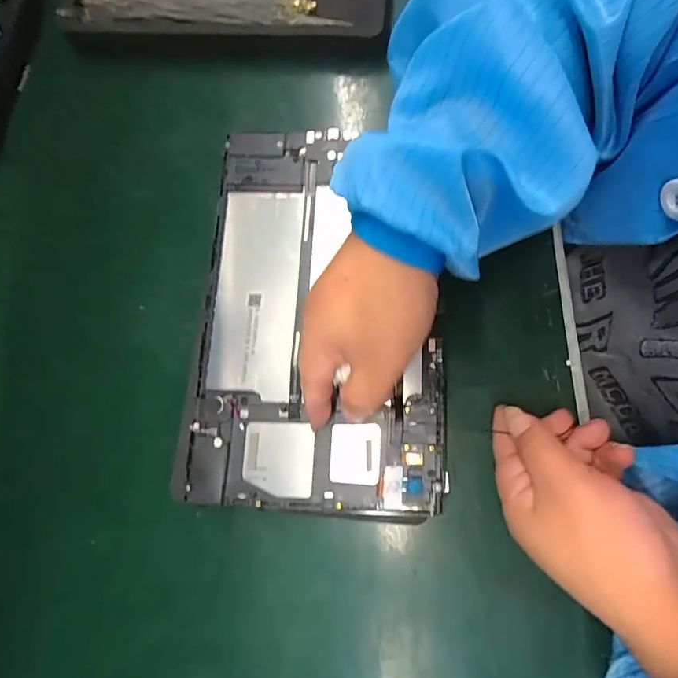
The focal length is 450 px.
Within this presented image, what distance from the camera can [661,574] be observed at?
0.182 metres

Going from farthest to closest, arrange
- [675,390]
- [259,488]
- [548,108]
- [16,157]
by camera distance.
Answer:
[16,157], [259,488], [675,390], [548,108]

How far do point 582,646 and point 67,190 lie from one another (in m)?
0.462

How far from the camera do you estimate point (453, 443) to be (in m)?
0.288

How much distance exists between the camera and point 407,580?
0.279 m

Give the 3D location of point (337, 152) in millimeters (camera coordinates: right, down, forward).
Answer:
(1, -127, 300)

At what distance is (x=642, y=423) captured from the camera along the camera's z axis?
0.871 ft

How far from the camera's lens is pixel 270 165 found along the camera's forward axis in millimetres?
305

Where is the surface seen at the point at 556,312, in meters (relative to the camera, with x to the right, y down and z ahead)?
(0.149, -0.018, 0.287)

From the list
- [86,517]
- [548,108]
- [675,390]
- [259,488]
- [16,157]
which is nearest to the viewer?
[548,108]

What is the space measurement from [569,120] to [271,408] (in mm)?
218

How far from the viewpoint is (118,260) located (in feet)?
1.153

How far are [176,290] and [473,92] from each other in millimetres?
239

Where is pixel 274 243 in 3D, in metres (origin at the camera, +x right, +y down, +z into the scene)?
(-0.040, -0.064, 0.301)

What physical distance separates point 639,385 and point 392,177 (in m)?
0.201

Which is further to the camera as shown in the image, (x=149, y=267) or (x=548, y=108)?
(x=149, y=267)

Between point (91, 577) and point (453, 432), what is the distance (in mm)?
241

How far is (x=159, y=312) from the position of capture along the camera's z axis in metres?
0.334

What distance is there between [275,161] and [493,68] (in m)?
0.172

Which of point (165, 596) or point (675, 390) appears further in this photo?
point (165, 596)

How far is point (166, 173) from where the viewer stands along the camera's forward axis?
352 mm

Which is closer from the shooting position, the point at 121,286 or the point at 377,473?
the point at 377,473

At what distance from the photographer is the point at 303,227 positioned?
0.300m
